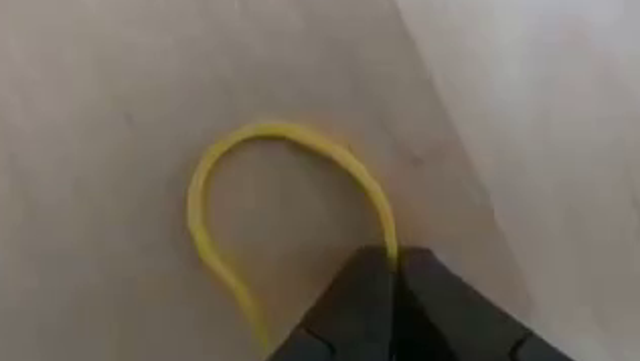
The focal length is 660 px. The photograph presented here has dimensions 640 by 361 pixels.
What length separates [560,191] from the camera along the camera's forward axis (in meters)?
0.100

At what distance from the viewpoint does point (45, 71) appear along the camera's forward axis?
101 millimetres

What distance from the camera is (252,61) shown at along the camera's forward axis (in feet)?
0.324

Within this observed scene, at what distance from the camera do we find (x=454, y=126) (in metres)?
0.099

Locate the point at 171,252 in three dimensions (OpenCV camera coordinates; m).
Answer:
(-0.023, 0.011, 0.105)

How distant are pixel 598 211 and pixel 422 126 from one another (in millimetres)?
30

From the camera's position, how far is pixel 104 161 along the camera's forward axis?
103 millimetres

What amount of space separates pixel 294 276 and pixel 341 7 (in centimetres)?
4.2

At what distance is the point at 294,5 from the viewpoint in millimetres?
97

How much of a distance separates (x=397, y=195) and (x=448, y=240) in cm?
1.1

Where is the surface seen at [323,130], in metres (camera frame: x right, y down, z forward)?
(0.001, -0.008, 0.100)

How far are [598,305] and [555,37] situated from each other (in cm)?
4.2

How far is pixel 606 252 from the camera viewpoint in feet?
0.332

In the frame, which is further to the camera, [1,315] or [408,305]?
[1,315]

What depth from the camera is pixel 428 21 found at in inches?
3.80

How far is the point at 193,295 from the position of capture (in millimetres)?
106

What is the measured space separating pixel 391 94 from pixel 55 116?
0.052 m

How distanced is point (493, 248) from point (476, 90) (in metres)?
0.025

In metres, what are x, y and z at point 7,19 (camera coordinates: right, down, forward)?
(-0.047, -0.024, 0.100)
